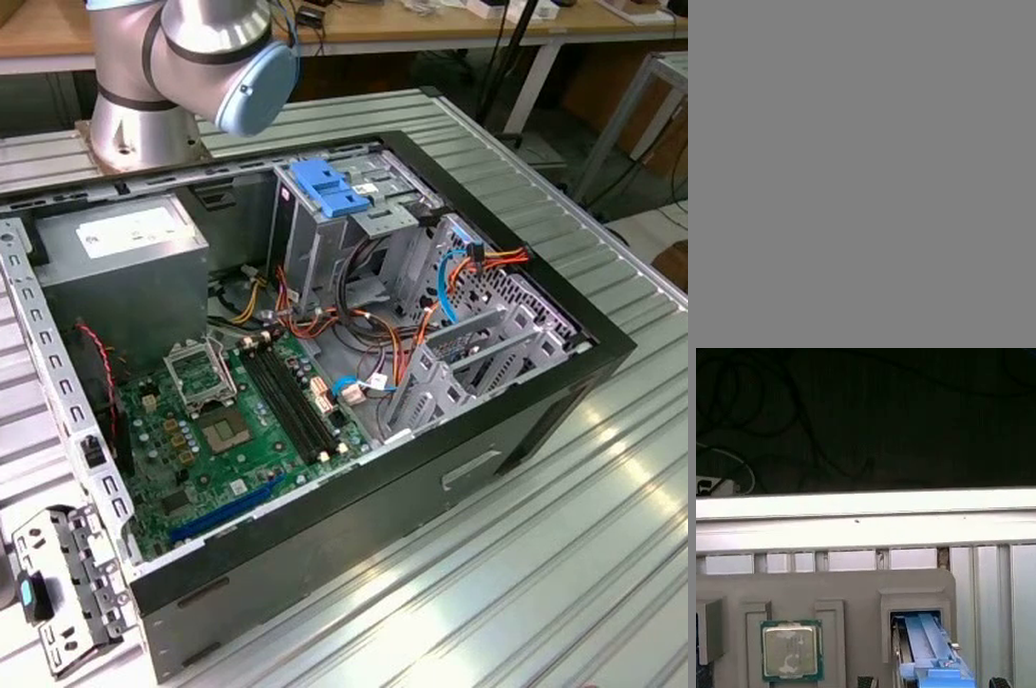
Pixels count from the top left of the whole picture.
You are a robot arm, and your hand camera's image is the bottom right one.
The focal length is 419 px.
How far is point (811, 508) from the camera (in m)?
0.27
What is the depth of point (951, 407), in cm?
110.0
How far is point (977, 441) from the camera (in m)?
1.10
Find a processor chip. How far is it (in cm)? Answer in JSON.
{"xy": [791, 650], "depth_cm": 25.3}
